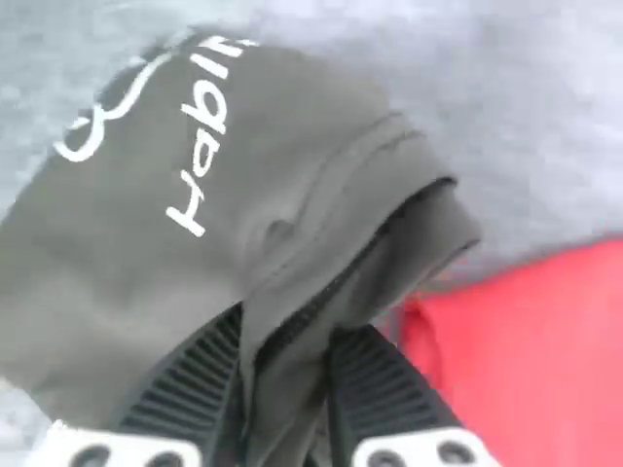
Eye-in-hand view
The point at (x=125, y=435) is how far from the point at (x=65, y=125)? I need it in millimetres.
~160 millimetres
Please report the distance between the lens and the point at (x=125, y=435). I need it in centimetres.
It's 6.6 centimetres away.
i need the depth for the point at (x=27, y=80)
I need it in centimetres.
Roughly 18.8 centimetres from the viewpoint.
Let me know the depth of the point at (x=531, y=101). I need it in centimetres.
Close to 22.6 centimetres.
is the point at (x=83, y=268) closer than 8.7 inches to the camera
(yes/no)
Yes
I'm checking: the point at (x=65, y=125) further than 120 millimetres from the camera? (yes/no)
Yes
